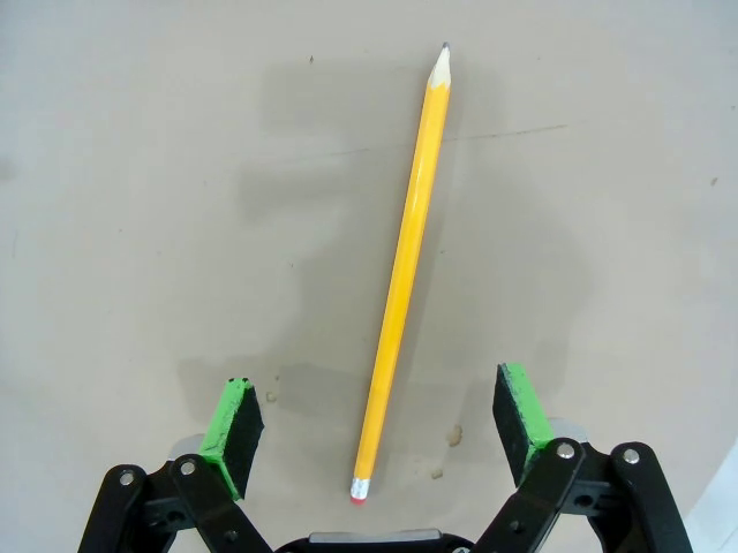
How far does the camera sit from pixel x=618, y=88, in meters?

0.123 m

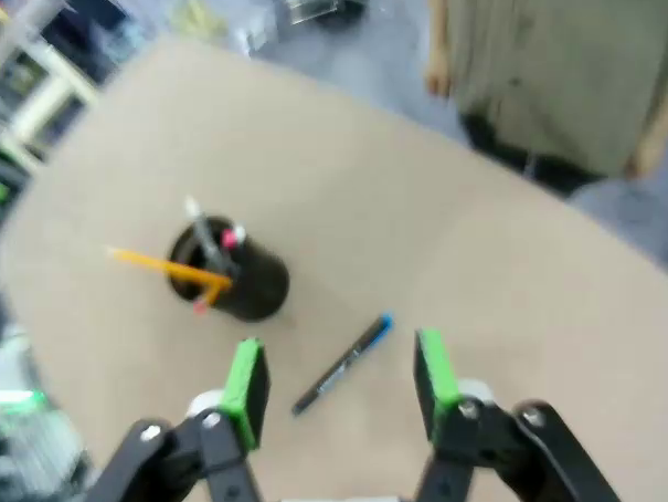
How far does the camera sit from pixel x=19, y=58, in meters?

2.129 m

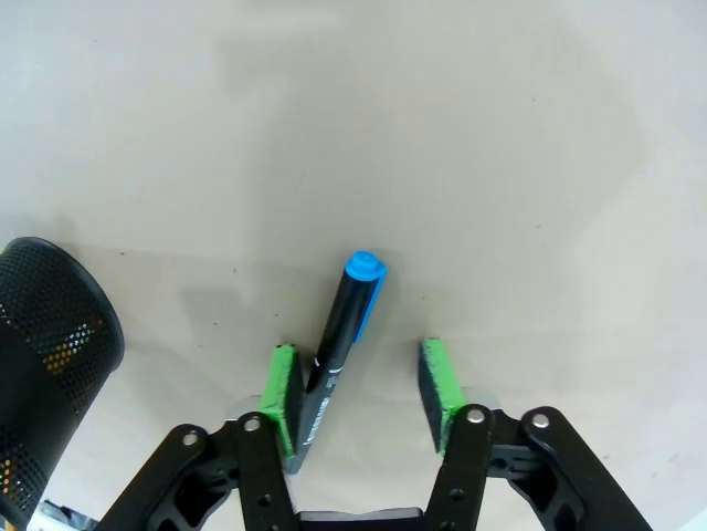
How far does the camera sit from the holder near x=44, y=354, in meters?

0.109 m

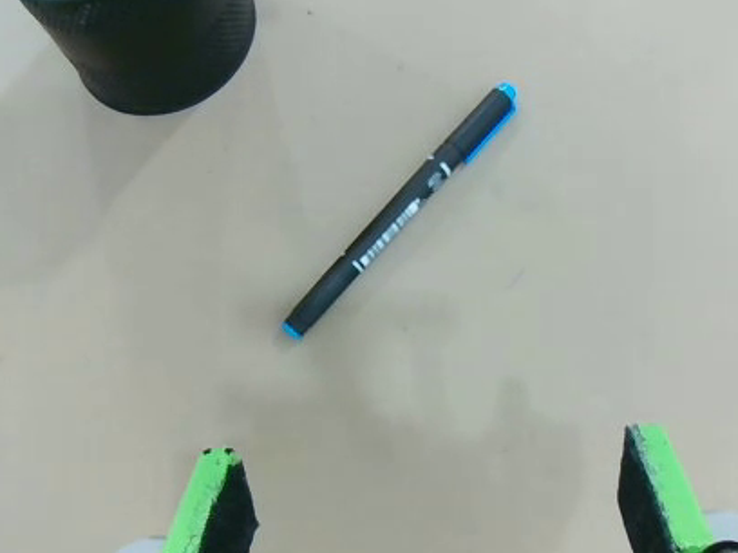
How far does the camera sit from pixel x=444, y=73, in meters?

0.264 m

